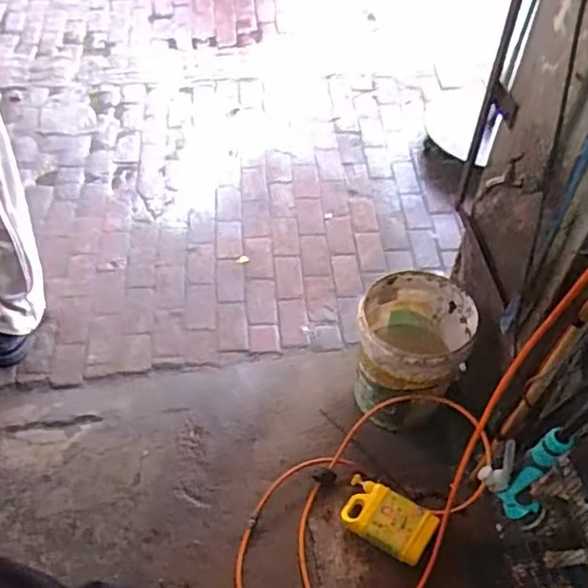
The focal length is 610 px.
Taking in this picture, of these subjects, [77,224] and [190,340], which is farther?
[77,224]

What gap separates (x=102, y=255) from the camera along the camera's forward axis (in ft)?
7.171

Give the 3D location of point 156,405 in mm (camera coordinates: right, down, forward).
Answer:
(-397, 330, 1742)

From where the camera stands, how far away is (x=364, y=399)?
1692mm

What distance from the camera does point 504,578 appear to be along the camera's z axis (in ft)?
4.453

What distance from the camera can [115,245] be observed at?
7.308 feet

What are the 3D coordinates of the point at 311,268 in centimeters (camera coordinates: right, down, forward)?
(5.9, -6.6, 213.7)

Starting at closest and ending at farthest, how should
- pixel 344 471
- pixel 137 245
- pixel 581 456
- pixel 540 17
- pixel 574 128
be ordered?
pixel 581 456
pixel 574 128
pixel 540 17
pixel 344 471
pixel 137 245

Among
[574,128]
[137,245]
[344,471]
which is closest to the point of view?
[574,128]

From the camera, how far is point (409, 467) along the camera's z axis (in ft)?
5.245

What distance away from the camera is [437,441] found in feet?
5.158

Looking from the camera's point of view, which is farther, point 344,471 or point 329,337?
point 329,337

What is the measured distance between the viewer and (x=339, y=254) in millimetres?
2199

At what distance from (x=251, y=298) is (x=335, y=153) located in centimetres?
78.1

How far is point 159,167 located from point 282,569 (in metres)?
1.640

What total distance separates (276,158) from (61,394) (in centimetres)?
121.6

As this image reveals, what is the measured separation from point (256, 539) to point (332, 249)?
3.545 feet

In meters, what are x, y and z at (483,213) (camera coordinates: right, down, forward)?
(0.474, -0.185, 1.599)

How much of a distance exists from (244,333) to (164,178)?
2.687 feet

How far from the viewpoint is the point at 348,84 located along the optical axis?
2.843 meters

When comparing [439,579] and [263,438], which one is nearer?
[439,579]

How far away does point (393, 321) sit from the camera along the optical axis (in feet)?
5.726

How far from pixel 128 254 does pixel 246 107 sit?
87.4cm
